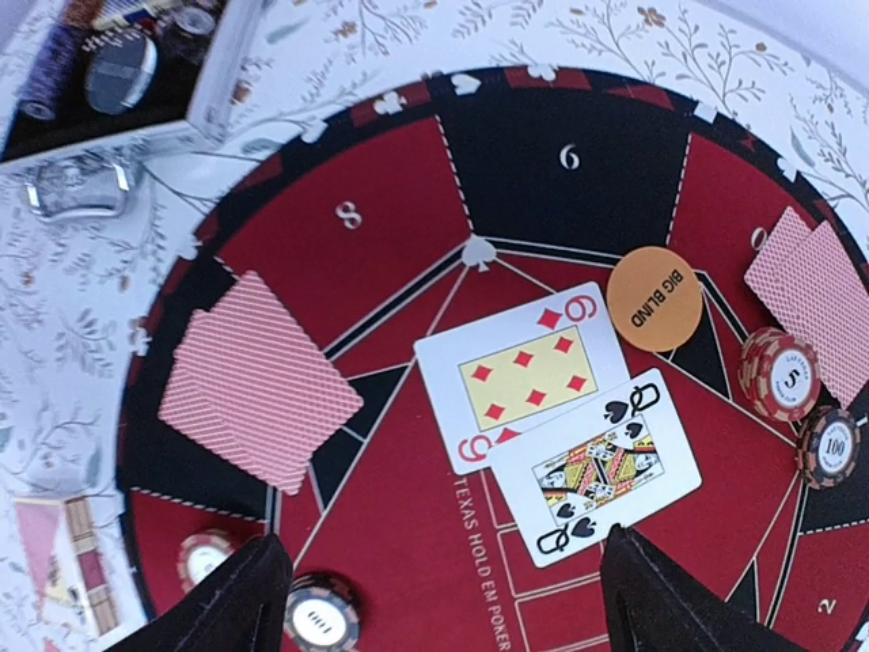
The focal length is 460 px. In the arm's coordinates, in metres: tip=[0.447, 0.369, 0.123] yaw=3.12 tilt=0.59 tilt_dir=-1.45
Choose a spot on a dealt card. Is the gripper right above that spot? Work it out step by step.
Dealt card: at (503, 374)
Spot straight below the gripper: (464, 476)
Error right in the picture ≈ 0.018 m
Error up in the picture ≈ 0.045 m
Picture right, in the arm's axes = (cos(yaw), sin(yaw)) = (cos(3.12), sin(3.12)) = (-1.000, 0.022)
Picture up, in the arm's axes = (-sin(yaw), cos(yaw)) = (-0.022, -1.000)
Move = error right × picture right + error up × picture up = 0.018 × (-1.000, 0.022) + 0.045 × (-0.022, -1.000) = (-0.019, -0.045) m
Goal = tip + move = (0.447, 0.369) + (-0.019, -0.045) = (0.428, 0.324) m
Distance to move = √((-0.019)² + (-0.045)²) = 0.049 m
Lined up (within 0.02 m)? 0.049 ≥ 0.02, so no
